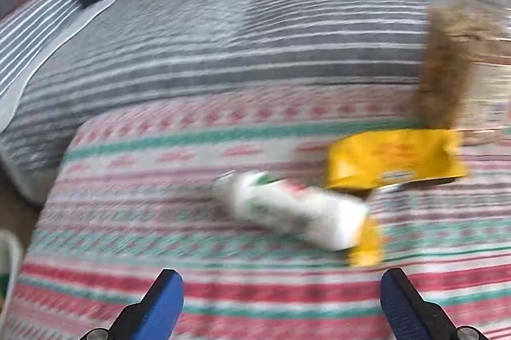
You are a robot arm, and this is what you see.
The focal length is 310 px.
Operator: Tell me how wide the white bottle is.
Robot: Roughly 3.8cm
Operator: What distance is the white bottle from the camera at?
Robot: Roughly 20.5cm
